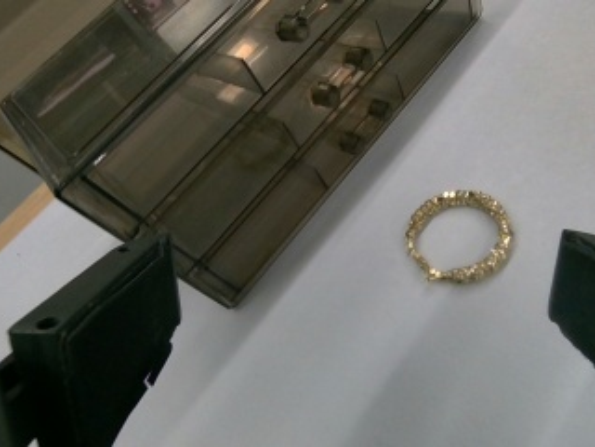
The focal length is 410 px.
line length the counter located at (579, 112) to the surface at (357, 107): 10.6 centimetres
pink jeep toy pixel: not found
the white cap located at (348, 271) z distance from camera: can't see any white cap
